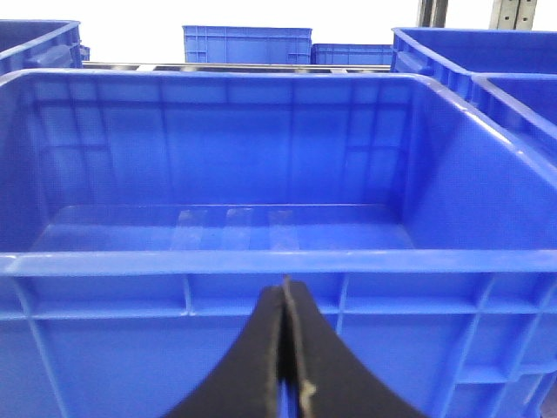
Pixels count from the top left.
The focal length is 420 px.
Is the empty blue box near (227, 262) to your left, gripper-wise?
Yes
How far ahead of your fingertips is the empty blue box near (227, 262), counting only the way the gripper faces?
2.1 in along the approach axis.
